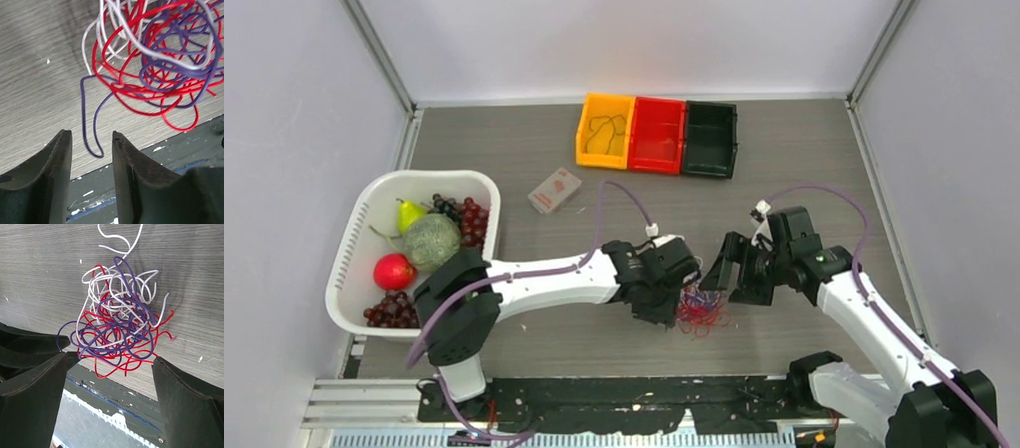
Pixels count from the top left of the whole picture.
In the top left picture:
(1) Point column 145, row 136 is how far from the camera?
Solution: About 23.6 cm
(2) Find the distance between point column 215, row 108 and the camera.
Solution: About 24.6 cm
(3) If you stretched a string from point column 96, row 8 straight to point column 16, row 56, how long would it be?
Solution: About 6.3 cm
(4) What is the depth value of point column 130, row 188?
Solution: About 8.9 cm
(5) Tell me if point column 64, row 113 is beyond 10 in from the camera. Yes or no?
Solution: No
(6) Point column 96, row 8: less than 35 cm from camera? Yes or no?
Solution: Yes
